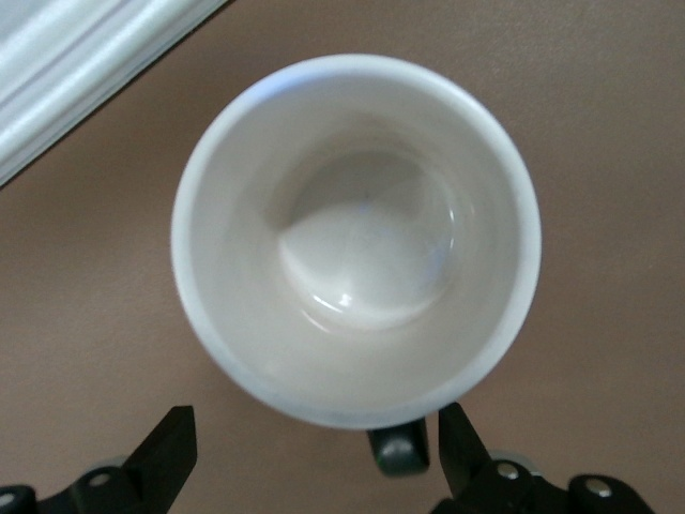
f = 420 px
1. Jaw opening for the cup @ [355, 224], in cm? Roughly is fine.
10 cm.
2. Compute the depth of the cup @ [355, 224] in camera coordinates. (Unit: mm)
195 mm.
